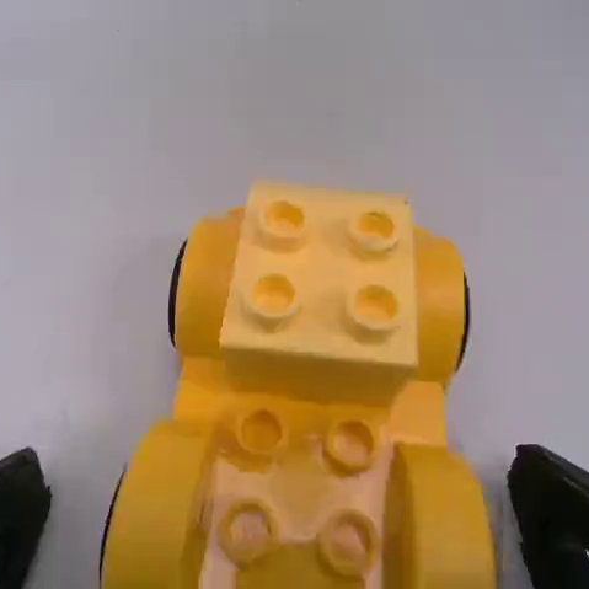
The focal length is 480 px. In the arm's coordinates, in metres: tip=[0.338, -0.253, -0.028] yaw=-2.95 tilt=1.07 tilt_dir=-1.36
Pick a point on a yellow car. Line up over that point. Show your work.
Yellow car: pixel (170, 524)
Going straight down, the gripper lands at: (279, 474)
Error right in the picture ≈ -0.014 m
Error up in the picture ≈ -0.014 m
Picture right, in the arm's axes = (cos(yaw), sin(yaw)) = (cos(-2.95), sin(-2.95)) = (-0.982, -0.190)
Picture up, in the arm's axes = (-sin(yaw), cos(yaw)) = (0.190, -0.982)
Move = error right * picture right + error up * picture up = -0.014 * (-0.982, -0.190) + (-0.014) * (0.190, -0.982) = (0.011, 0.016) m
Target = tip + move = (0.338, -0.253) + (0.011, 0.016) = (0.349, -0.237) m
Length of the move = sqrt(0.011^2 + 0.016^2) = 0.019 m
Lined up before the move (within 0.02 m)? 0.019 < 0.02, so yes
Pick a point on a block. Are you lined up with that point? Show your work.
Block: pixel (322, 278)
Going straight down, the gripper lands at: (279, 474)
Error right in the picture ≈ 0.010 m
Error up in the picture ≈ 0.024 m
Picture right, in the arm's axes = (cos(yaw), sin(yaw)) = (cos(-2.95), sin(-2.95)) = (-0.982, -0.190)
Picture up, in the arm's axes = (-sin(yaw), cos(yaw)) = (0.190, -0.982)
Move = error right * picture right + error up * picture up = 0.010 * (-0.982, -0.190) + 0.024 * (0.190, -0.982) = (-0.005, -0.025) m
Target = tip + move = (0.338, -0.253) + (-0.005, -0.025) = (0.333, -0.278) m
Length of the move = sqrt((-0.005)^2 + (-0.025)^2) = 0.025 m
Lined up (within 0.02 m)? 0.025 >= 0.02, so no
